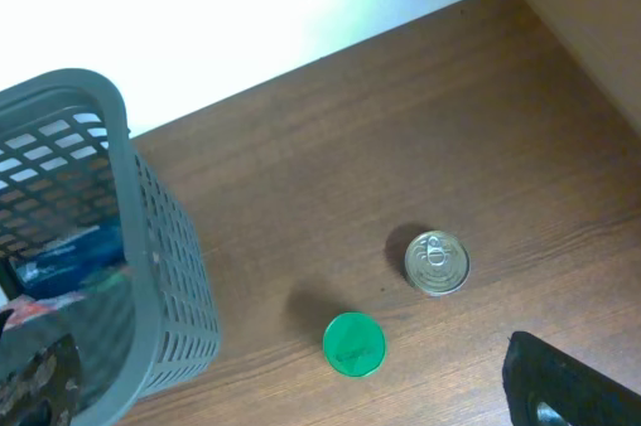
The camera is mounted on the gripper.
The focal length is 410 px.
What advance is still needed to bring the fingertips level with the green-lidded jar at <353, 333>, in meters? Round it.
The green-lidded jar at <353, 333>: 0.26 m.
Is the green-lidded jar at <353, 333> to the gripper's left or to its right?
That's right.
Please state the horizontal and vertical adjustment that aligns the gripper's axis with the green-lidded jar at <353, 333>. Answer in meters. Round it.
It's 0.06 m right and 0.23 m down.
